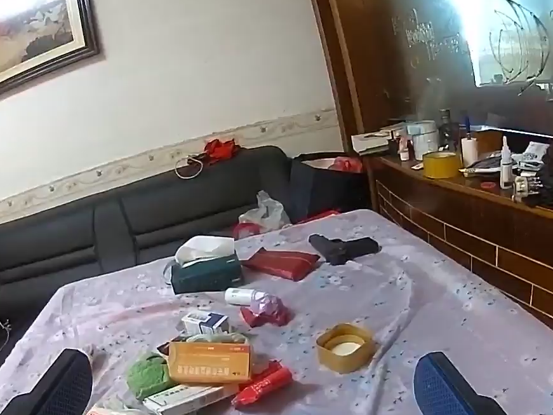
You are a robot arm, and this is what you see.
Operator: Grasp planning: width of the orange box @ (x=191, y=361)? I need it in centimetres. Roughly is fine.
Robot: 5
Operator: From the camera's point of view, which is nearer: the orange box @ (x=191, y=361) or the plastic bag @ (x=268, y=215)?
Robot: orange box
